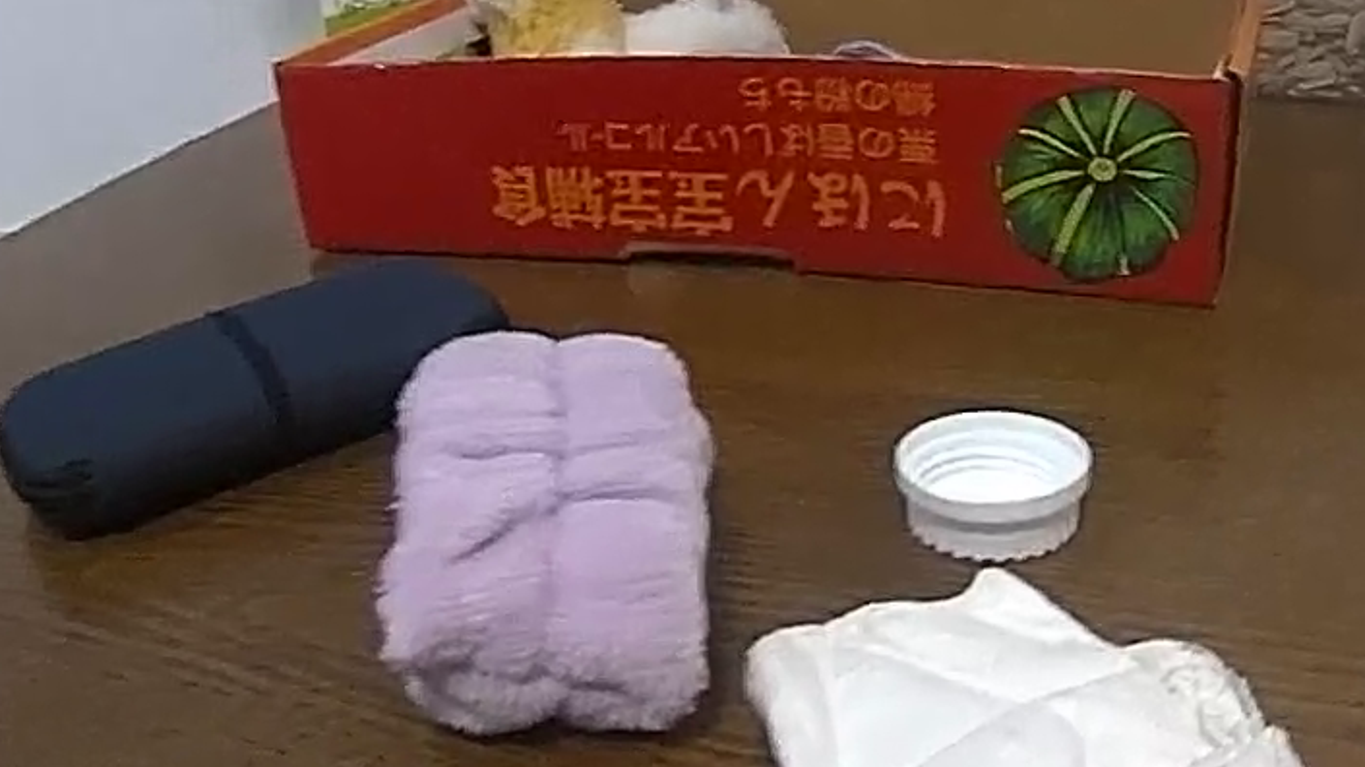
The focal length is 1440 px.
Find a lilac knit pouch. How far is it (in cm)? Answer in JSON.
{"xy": [543, 587], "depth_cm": 23.8}
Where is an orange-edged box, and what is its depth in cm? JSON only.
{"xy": [1048, 115], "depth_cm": 39.6}
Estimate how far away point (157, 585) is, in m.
0.304
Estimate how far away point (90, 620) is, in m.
0.294
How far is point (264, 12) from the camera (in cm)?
91.3
